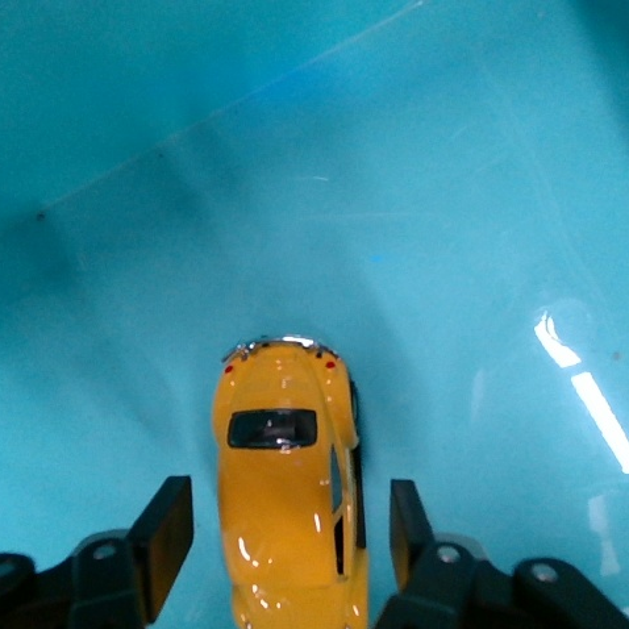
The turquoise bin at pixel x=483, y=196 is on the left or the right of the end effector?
right

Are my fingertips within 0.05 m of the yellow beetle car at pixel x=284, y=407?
Yes

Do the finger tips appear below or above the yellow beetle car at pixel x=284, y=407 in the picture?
Below

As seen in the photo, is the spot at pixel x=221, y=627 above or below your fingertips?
Below

